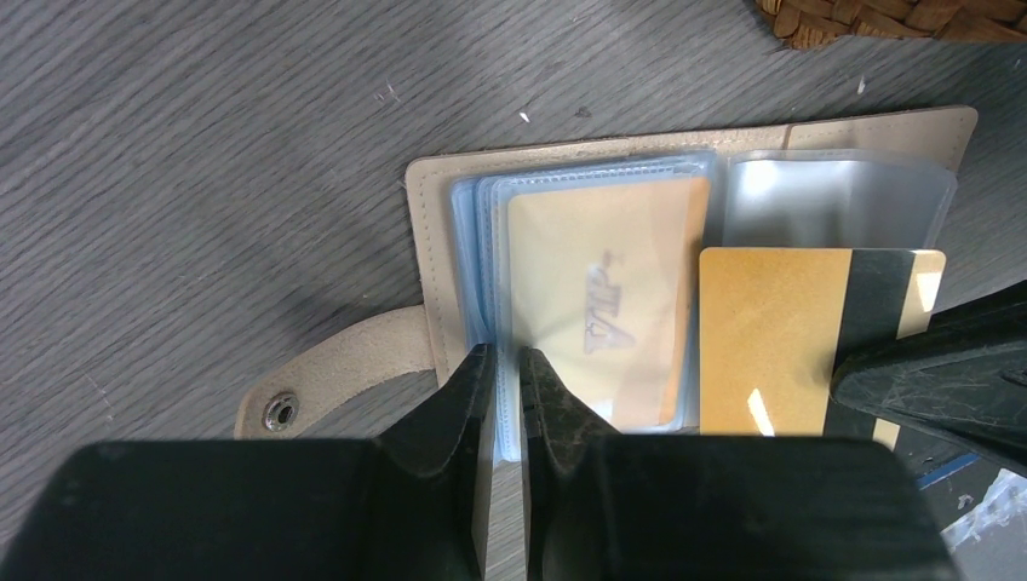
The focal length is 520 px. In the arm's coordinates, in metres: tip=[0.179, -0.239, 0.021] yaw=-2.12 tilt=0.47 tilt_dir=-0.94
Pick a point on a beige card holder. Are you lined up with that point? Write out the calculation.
Beige card holder: pixel (372, 351)
Spot straight below the gripper: (496, 338)
Offset right in the image: about -0.036 m
Offset up in the image: about 0.003 m
Image right, in the arm's axes = (cos(yaw), sin(yaw)) = (cos(-2.12), sin(-2.12)) = (-0.522, -0.853)
Image up, in the arm's axes = (-sin(yaw), cos(yaw)) = (0.853, -0.522)
Move = offset right * image right + offset up * image up = -0.036 * (-0.522, -0.853) + 0.003 * (0.853, -0.522) = (0.021, 0.029) m
Goal = tip + move = (0.179, -0.239) + (0.021, 0.029) = (0.200, -0.210) m
Distance to move = sqrt(0.021^2 + 0.029^2) = 0.036 m
Lined up (within 0.02 m)? 0.036 >= 0.02, so no
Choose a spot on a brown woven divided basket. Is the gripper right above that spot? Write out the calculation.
Brown woven divided basket: pixel (810, 23)
Spot straight below the gripper: (496, 338)
Offset right in the image: about 0.074 m
Offset up in the image: about 0.085 m
Image right, in the arm's axes = (cos(yaw), sin(yaw)) = (cos(-2.12), sin(-2.12)) = (-0.522, -0.853)
Image up, in the arm's axes = (-sin(yaw), cos(yaw)) = (0.853, -0.522)
Move = offset right * image right + offset up * image up = 0.074 * (-0.522, -0.853) + 0.085 * (0.853, -0.522) = (0.034, -0.107) m
Goal = tip + move = (0.179, -0.239) + (0.034, -0.107) = (0.213, -0.346) m
Distance to move = sqrt(0.034^2 + (-0.107)^2) = 0.112 m
Lined up (within 0.02 m)? 0.112 >= 0.02, so no
